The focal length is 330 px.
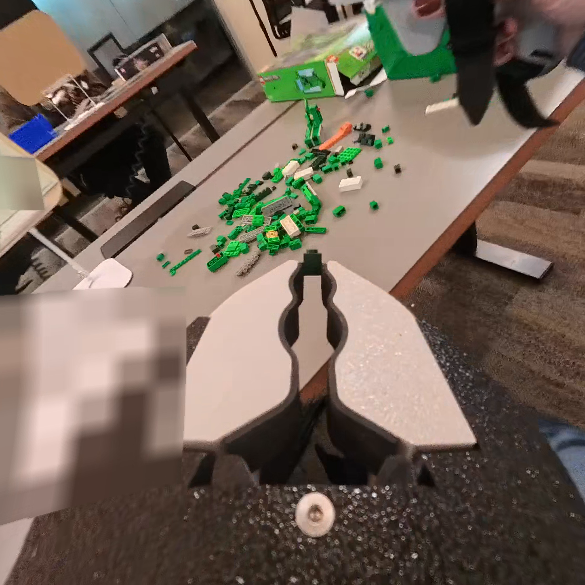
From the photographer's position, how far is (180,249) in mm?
606

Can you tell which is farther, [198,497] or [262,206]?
[262,206]

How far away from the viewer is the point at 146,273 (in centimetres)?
60.7

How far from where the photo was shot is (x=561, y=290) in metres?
0.923

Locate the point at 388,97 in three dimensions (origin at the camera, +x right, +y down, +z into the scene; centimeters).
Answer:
(18.1, -36.8, 59.8)

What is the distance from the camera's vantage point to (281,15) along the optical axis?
2877 mm

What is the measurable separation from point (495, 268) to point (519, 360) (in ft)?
1.121

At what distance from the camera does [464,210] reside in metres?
0.351

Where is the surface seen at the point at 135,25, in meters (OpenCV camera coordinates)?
(-1.549, -2.652, 3.288)

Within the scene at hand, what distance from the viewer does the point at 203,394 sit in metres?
0.074

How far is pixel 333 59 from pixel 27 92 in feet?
5.011

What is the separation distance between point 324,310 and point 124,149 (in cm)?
187.1

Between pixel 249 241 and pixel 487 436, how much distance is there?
1.559 ft

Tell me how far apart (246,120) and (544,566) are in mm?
1003

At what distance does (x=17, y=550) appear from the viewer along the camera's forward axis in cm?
35.5

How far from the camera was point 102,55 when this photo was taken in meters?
2.376

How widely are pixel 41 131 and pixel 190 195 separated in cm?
143.4

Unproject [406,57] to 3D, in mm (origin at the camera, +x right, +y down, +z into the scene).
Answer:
(210, -430, 577)

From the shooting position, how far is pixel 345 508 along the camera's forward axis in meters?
0.050
